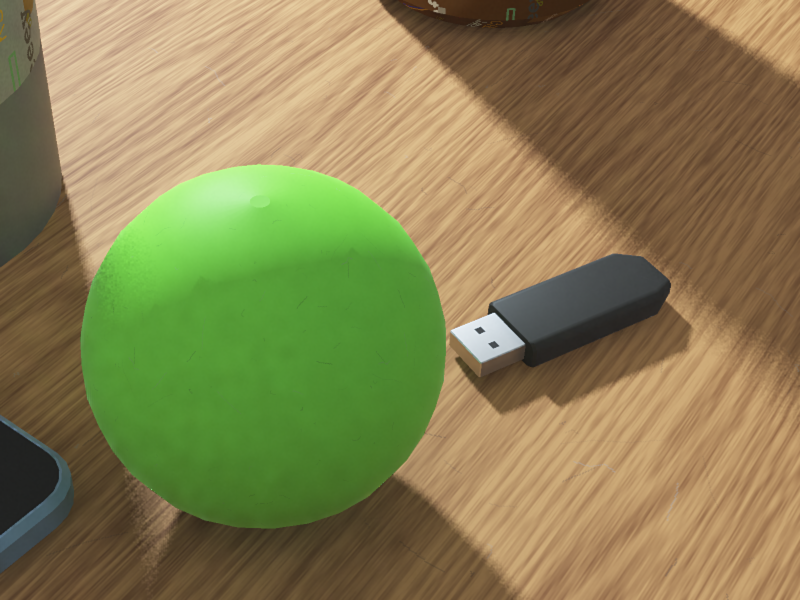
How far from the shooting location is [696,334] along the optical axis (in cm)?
31.3

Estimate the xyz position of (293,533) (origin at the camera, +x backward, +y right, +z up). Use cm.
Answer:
(-26.6, -2.0, -4.5)

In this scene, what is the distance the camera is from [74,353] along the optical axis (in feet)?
0.99

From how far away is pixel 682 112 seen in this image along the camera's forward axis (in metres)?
0.38

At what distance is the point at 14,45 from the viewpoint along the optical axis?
0.986 feet

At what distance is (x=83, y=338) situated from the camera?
0.24 metres

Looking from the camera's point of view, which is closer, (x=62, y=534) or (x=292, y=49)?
(x=62, y=534)

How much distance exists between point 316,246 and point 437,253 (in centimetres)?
10.4

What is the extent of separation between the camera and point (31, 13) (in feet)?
1.01

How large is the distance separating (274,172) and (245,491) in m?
0.06

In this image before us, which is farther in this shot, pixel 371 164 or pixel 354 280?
pixel 371 164

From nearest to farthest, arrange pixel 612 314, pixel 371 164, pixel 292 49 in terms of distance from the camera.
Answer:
1. pixel 612 314
2. pixel 371 164
3. pixel 292 49

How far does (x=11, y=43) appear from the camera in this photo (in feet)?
0.98

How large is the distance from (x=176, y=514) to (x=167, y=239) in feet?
0.21

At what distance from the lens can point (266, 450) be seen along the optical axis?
8.95 inches

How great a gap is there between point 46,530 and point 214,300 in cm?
6.7

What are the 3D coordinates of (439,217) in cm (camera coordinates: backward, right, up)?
(-34.1, 1.0, 2.0)
